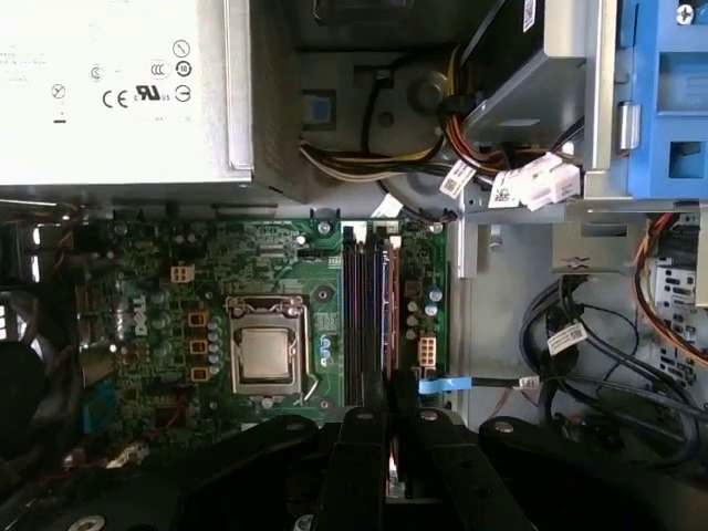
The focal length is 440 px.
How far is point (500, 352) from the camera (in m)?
0.31
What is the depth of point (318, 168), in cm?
28.8
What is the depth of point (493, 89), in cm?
18.8
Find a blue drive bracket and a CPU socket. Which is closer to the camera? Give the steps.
Blue drive bracket: at (667, 166), depth ≈ 12.8 cm
CPU socket: at (269, 325), depth ≈ 28.5 cm
Comparison: 12.8 < 28.5
Closer to the camera: blue drive bracket
